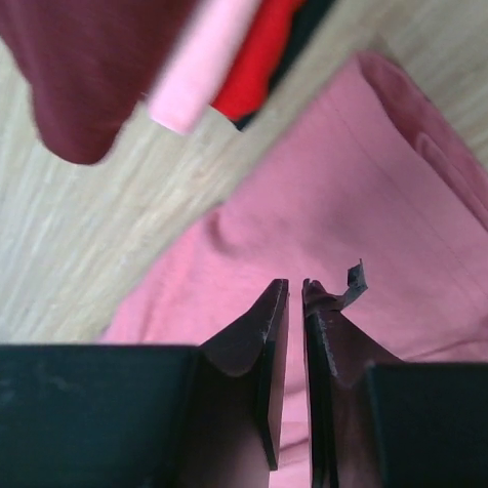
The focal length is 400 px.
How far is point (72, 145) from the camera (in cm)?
13.4
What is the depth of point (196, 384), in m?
0.041
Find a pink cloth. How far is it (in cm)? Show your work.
Pixel: (196, 70)
Opposite edges: (179, 43), (229, 69)
Apparent size = √((229 - 179)² + (69 - 43)²) = 56 px
Real size ≈ 1.7 cm
Depth = focal length · real size / apparent size = 400 · 1.7 / 56 = 12.1 cm
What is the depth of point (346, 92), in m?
0.151
